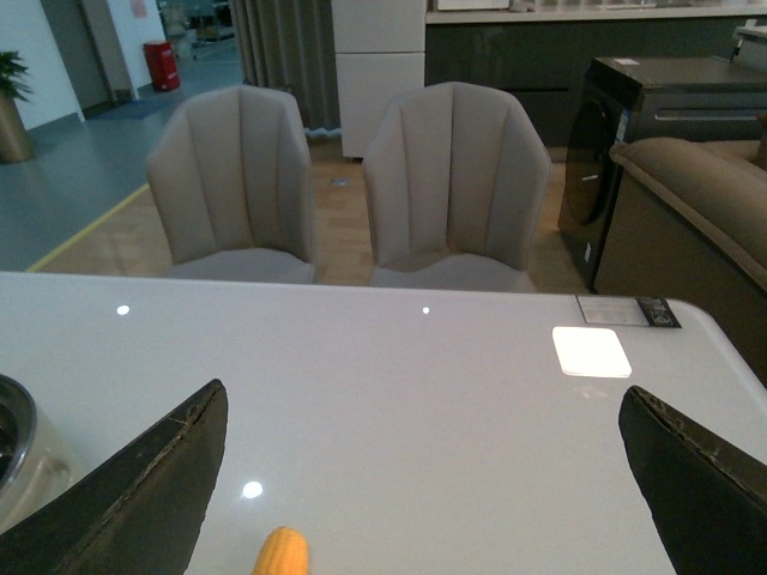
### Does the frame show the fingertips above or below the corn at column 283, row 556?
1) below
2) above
2) above

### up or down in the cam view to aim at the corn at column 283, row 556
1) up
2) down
2) down

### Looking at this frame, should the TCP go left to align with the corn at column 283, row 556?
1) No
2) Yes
2) Yes

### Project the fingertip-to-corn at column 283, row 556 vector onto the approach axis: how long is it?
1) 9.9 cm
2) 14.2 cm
2) 14.2 cm

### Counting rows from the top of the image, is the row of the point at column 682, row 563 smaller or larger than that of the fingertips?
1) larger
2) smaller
1) larger

